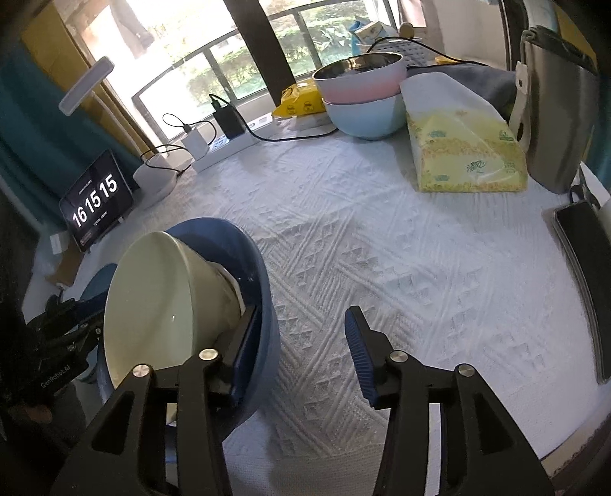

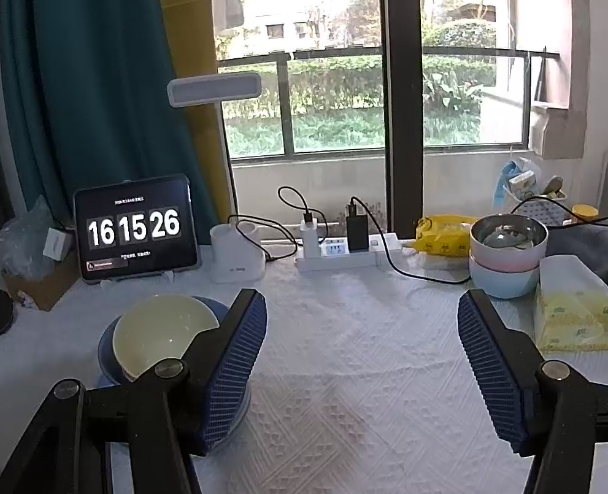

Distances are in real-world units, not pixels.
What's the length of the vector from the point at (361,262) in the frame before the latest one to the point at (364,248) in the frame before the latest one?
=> Approx. 1.4cm.
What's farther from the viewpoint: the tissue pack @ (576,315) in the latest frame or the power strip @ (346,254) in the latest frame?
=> The power strip.
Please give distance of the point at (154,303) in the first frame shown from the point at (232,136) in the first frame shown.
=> Approx. 36.8cm.
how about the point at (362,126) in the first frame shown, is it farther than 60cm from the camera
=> No.
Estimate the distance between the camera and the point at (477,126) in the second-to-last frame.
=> Approx. 14.9cm.
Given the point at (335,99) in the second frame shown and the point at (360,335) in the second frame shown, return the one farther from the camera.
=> The point at (335,99) in the second frame shown.
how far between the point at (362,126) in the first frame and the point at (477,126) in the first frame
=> Approx. 13.8cm.
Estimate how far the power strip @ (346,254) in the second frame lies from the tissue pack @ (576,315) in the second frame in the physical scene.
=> Approx. 39.5cm.
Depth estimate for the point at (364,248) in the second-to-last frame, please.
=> Approx. 19.3cm.
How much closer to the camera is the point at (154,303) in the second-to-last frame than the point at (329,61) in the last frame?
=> 178.0cm.
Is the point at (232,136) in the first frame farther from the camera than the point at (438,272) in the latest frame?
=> No.
